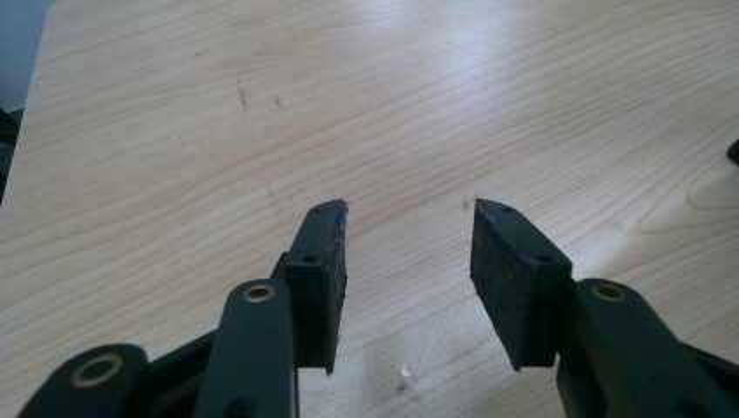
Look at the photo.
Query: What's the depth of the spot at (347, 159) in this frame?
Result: About 20.4 cm
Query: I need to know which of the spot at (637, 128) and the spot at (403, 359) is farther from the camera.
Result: The spot at (637, 128)
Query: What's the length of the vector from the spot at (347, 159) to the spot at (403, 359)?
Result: About 10.7 cm
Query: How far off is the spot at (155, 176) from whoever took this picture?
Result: About 21.4 cm
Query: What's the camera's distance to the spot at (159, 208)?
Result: About 20.0 cm
